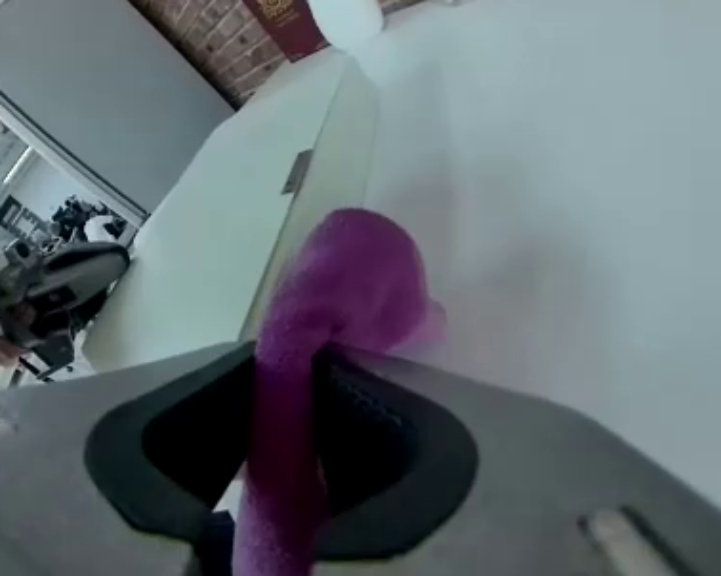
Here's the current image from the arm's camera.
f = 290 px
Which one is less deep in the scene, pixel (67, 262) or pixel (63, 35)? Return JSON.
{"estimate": "pixel (67, 262)"}

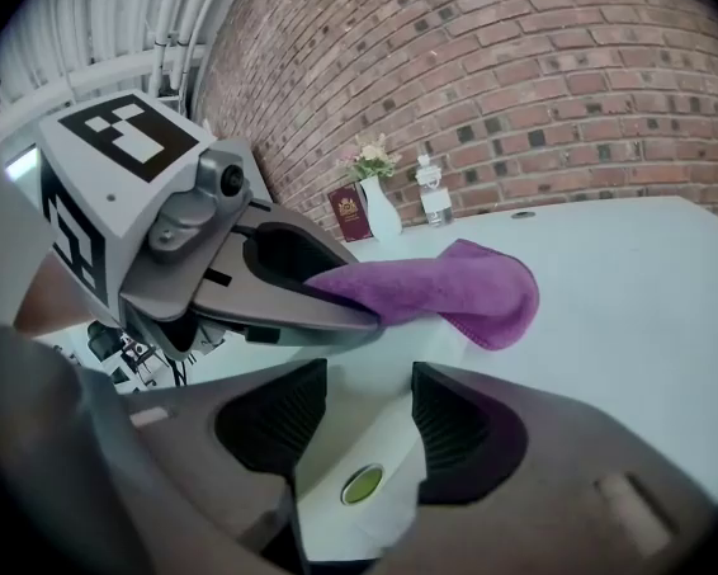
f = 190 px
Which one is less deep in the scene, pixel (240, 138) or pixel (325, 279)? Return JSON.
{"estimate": "pixel (325, 279)"}

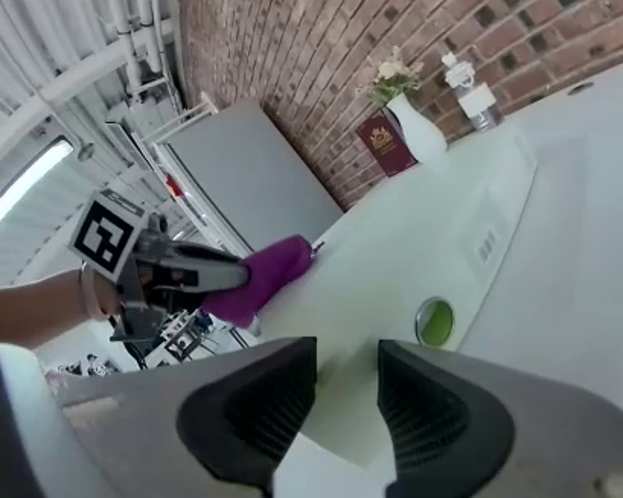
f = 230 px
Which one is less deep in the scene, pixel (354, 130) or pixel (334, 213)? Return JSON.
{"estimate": "pixel (354, 130)"}

